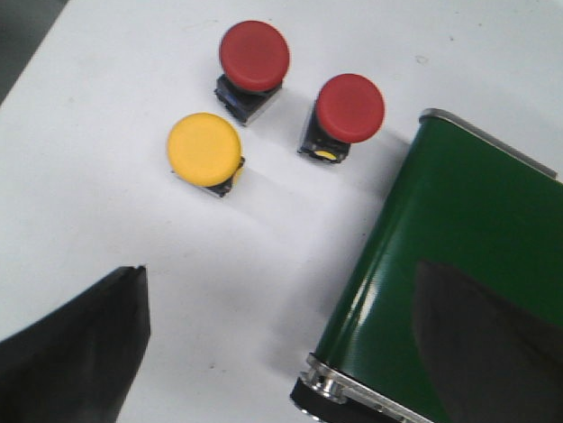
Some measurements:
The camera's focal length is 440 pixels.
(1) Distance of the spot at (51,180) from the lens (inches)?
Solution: 11.3 in
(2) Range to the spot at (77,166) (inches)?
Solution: 11.4 in
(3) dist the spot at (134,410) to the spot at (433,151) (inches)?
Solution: 9.5 in
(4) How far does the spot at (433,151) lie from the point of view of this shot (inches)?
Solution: 9.9 in
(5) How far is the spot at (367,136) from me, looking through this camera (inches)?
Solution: 9.5 in
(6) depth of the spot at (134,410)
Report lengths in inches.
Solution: 11.3 in
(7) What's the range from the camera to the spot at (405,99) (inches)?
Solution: 12.8 in
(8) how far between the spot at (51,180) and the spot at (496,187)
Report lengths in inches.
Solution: 10.8 in
